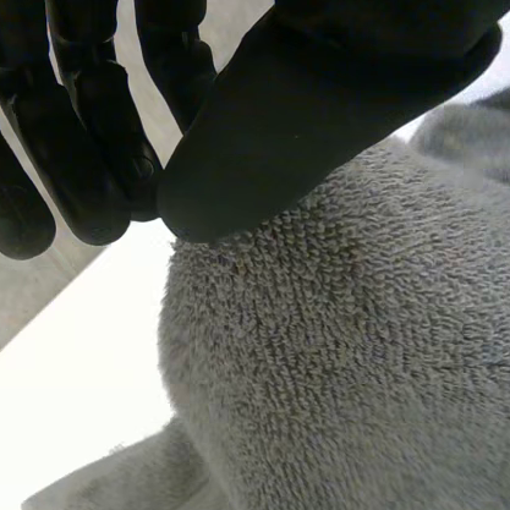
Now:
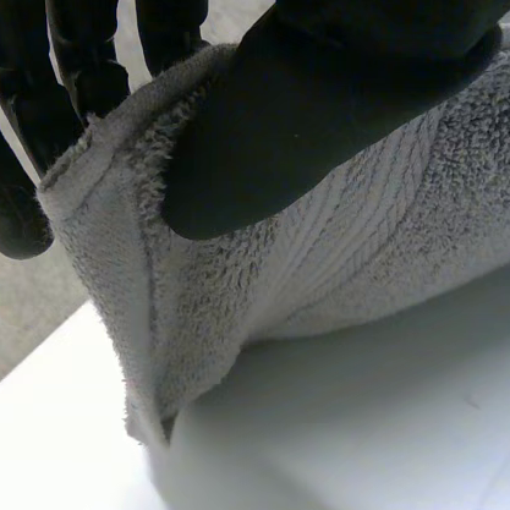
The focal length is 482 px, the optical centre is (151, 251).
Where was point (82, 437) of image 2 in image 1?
out of view
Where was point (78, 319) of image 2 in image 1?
out of view
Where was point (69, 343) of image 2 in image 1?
out of view
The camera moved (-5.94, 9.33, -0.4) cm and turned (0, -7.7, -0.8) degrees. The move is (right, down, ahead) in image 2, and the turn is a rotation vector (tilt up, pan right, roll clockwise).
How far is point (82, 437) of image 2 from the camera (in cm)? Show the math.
Match in image 1: out of view, so can't triangulate
Depth by eye ≈ 45.1 cm
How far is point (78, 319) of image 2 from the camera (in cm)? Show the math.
Match in image 1: out of view, so can't triangulate
Depth by eye ≈ 64.2 cm
